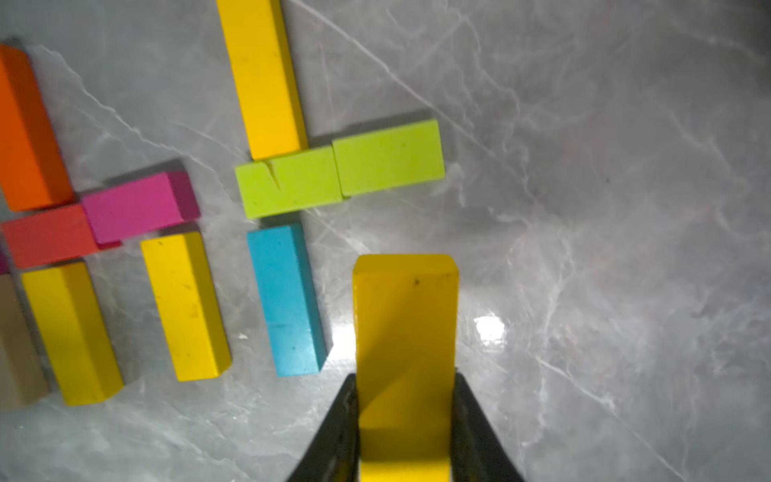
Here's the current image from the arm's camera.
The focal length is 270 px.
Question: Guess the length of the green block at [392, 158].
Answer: Approx. 2.3 in

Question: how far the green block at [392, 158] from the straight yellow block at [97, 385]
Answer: Approx. 9.7 in

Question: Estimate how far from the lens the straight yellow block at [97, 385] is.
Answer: Approx. 7.3 in

